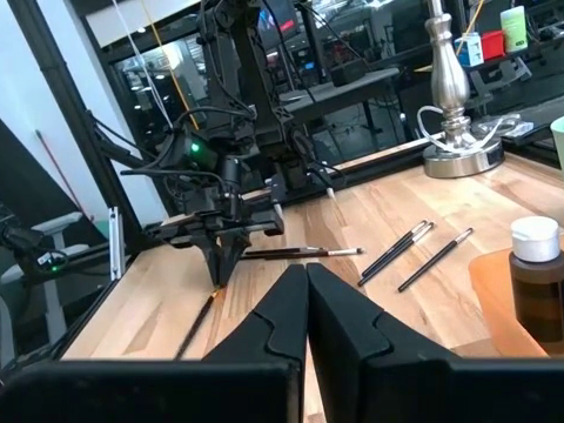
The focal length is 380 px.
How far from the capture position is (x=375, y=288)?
1.385 ft

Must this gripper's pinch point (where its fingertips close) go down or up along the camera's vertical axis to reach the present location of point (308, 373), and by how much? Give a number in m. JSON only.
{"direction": "down", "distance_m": 0.124}

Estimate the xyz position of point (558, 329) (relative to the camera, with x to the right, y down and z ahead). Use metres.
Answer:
(0.192, 0.082, 0.265)

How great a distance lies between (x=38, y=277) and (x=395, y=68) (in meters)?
1.16

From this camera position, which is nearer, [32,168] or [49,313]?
[49,313]

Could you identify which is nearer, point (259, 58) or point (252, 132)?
point (252, 132)

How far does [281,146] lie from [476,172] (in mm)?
332

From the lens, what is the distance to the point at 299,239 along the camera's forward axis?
1.991 feet

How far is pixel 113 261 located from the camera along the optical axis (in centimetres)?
70.9

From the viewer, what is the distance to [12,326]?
1.25m

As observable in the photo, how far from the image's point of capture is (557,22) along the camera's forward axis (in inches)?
92.63

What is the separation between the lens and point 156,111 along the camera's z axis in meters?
3.55

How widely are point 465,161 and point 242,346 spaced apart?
64.4cm

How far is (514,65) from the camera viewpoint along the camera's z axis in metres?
3.23

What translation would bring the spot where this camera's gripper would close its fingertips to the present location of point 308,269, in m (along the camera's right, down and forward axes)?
(-0.002, -0.003, -0.009)

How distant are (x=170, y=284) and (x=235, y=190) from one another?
7.43 inches

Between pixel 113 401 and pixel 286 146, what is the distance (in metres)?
0.69

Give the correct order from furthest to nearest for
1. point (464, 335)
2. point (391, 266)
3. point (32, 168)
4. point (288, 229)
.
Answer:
point (32, 168)
point (288, 229)
point (391, 266)
point (464, 335)

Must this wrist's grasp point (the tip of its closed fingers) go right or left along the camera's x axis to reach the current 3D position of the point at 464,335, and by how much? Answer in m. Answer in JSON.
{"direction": "right", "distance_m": 0.145}

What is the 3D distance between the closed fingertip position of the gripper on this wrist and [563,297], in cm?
23.7

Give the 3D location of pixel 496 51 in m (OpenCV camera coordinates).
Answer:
(1.338, -1.002, 2.388)

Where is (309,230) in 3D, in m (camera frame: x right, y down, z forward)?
(0.045, 0.031, 0.623)

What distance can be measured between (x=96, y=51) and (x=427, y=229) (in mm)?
4056

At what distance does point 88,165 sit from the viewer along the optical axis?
71.3 cm

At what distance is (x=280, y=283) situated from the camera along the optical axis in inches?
3.53

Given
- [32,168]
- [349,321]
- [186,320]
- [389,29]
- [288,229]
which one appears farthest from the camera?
[389,29]

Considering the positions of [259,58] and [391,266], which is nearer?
[391,266]
